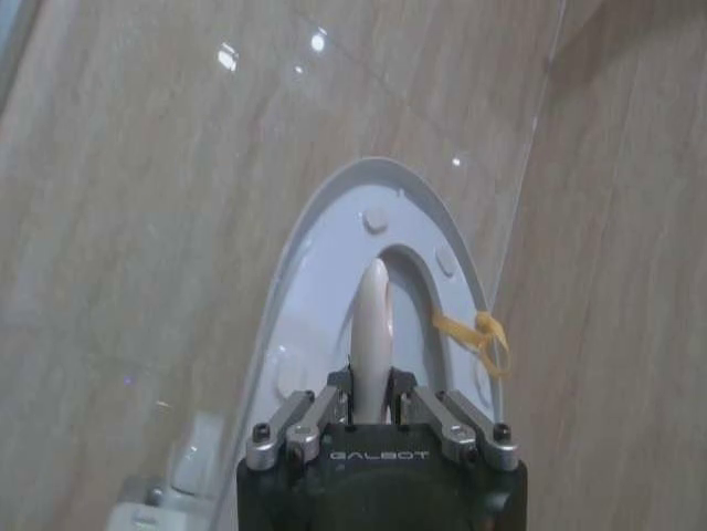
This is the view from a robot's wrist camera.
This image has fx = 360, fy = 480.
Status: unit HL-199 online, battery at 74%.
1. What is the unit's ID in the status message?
The unit's ID is HL-199.
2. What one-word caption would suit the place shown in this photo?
Bathroom
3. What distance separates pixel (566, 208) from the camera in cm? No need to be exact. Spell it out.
Eighty-nine centimetres
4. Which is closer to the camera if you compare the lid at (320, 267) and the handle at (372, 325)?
The handle
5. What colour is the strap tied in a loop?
Yellow-orange
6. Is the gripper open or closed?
The gripper looks closed around something it is holding.
